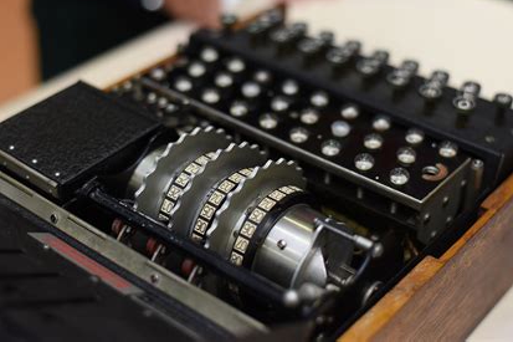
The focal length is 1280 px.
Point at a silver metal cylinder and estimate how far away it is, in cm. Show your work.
Location: (292, 250)
Opposite edges: (286, 285), (301, 204)
Apparent size = sqrt((301 - 286)^2 + (285 - 204)^2) = 82 px
Real size: about 6.8 cm
Distance from the camera = focal length * real size / apparent size = 1280 * 6.8 / 82 = 106.1 cm
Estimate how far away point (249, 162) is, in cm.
113.2
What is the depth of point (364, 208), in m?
1.151
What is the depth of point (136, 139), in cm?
114.8
